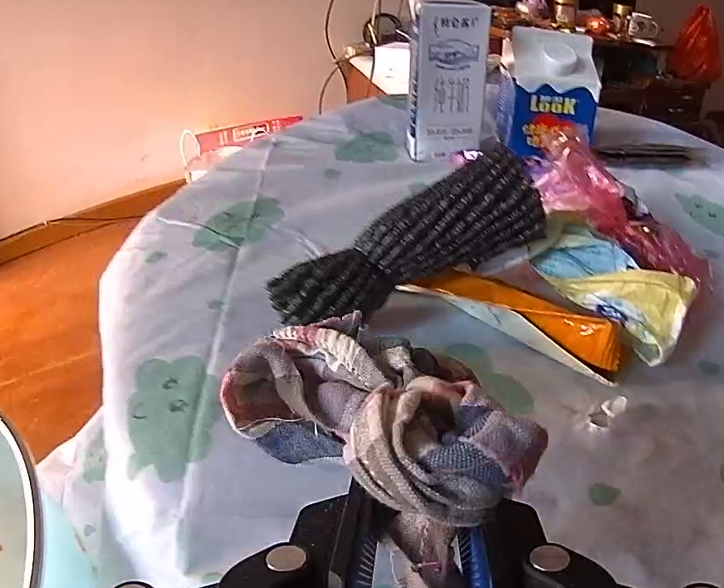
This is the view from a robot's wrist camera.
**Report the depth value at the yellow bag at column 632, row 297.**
20.4 centimetres

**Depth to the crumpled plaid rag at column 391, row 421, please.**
8.7 centimetres

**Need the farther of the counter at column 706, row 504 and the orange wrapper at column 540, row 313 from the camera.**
The orange wrapper

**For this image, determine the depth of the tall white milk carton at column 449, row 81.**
36.4 centimetres

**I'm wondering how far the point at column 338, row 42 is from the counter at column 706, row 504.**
173.5 centimetres

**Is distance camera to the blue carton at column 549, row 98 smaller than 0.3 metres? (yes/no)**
No

